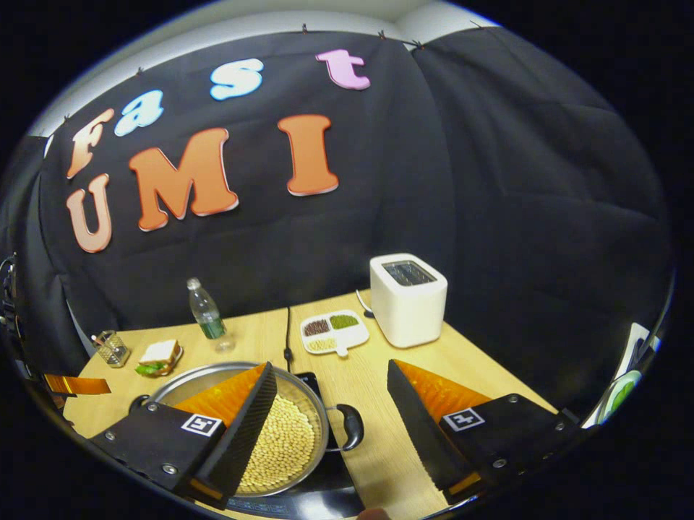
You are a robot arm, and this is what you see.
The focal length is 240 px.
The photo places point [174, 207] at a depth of 21.5 inches.
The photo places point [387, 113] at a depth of 26.0 inches.
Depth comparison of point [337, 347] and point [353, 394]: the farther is point [337, 347].
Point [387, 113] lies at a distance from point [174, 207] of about 31.7 inches.
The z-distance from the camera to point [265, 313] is 26.6 inches.
